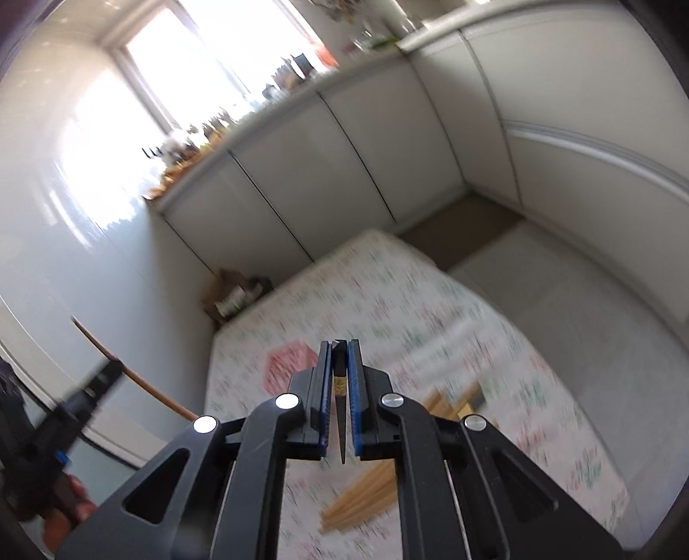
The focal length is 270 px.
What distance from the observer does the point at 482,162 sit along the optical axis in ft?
2.79

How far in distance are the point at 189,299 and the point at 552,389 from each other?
40.40 inches

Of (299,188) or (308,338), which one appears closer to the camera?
(308,338)

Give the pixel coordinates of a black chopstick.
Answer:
[339, 379]

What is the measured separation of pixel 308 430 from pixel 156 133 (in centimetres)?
178.7

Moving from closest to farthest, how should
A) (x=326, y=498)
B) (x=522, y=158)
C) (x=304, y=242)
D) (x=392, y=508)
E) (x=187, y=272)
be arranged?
(x=392, y=508) < (x=326, y=498) < (x=522, y=158) < (x=187, y=272) < (x=304, y=242)

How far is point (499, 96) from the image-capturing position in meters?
0.51

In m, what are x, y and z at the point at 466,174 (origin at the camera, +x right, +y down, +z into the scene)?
(0.571, -0.503, 1.030)

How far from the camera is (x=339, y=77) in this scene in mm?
769

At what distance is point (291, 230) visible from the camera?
3.500ft

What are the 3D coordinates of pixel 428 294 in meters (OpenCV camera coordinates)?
(0.155, 0.017, 0.448)

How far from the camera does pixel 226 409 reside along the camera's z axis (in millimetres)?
494

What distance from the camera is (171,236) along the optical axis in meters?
0.92

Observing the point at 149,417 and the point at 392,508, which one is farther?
the point at 149,417

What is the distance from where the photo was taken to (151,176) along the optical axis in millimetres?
936

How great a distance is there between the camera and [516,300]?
65.2 centimetres

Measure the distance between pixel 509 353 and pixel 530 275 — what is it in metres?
0.55

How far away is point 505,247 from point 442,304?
589 millimetres
